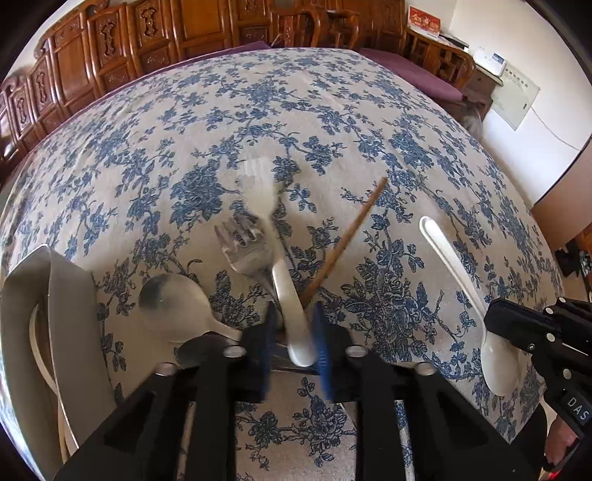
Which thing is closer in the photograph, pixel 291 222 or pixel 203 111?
pixel 291 222

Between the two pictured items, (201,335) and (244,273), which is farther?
(244,273)

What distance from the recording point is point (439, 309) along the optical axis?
14.1 cm

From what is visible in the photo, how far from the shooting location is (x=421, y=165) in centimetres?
20.7

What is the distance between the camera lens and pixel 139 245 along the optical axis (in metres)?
0.151

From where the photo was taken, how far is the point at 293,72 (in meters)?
0.305

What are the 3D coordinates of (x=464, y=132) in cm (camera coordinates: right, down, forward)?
(29.0, -20.5, 27.0)

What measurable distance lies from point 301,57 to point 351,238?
1.482 ft

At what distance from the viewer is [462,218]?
0.181 m

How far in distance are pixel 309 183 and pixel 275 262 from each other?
0.080 m

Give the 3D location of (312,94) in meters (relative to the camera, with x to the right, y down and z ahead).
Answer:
(0.023, -0.219, 0.262)

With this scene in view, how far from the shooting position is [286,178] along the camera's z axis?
7.27 inches

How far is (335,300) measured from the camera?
0.142 metres

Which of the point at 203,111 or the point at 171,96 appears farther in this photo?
the point at 171,96

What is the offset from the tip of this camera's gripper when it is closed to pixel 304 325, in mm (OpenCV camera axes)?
(5, 5, -12)

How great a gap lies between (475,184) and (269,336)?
0.288 metres

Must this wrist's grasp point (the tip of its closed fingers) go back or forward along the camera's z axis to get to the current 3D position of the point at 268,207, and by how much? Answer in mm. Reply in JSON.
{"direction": "forward", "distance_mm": 40}

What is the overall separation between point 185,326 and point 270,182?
128 millimetres

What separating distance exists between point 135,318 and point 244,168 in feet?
0.495

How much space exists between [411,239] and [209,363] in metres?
0.164

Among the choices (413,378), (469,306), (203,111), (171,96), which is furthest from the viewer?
(171,96)

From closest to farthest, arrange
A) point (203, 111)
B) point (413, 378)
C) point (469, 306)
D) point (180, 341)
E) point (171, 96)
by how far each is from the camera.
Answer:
point (413, 378), point (180, 341), point (469, 306), point (203, 111), point (171, 96)

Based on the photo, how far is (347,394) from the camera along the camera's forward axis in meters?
0.064

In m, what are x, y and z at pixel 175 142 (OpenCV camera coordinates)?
(-0.134, -0.122, 0.207)

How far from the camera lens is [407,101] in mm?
288

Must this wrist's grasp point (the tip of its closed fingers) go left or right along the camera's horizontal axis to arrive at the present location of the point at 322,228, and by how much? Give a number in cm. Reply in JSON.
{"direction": "right", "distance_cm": 2.0}

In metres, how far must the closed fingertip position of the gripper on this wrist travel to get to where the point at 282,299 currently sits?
0.011
